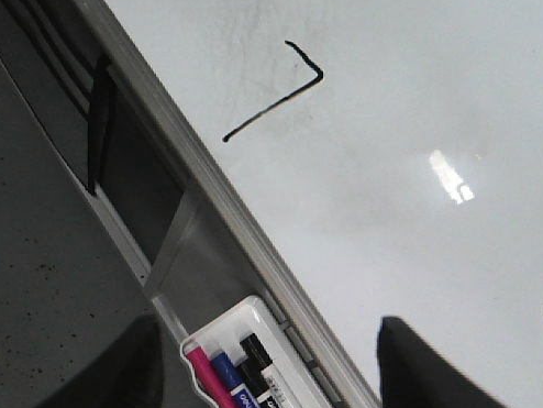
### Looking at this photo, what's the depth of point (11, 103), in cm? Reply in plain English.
The camera is 122.9 cm from point (11, 103).

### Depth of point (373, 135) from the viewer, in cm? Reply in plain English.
That's 31.3 cm.

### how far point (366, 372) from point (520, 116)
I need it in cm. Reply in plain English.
Estimated: 17.0 cm.

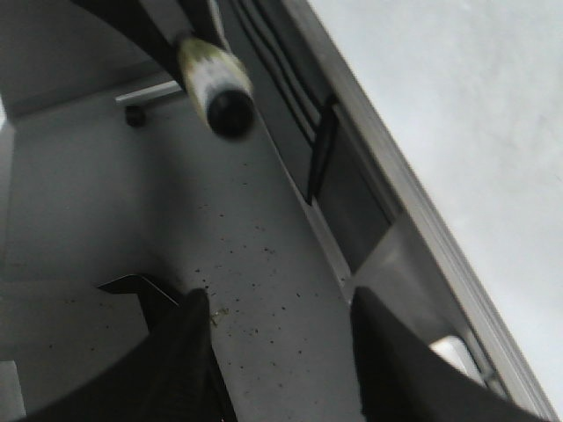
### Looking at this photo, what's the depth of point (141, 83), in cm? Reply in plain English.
The camera is 131.7 cm from point (141, 83).

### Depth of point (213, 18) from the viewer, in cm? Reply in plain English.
That's 18.8 cm.

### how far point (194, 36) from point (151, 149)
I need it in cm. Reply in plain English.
Estimated: 109.8 cm.

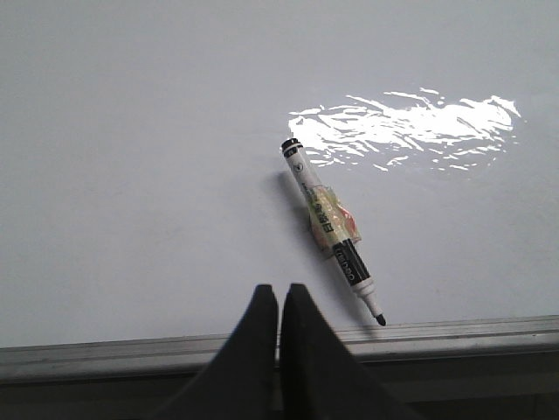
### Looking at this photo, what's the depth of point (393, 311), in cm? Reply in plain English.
The camera is 28.8 cm from point (393, 311).

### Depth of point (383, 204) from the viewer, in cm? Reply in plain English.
That's 31.5 cm.

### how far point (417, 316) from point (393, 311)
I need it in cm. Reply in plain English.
Estimated: 1.6 cm.

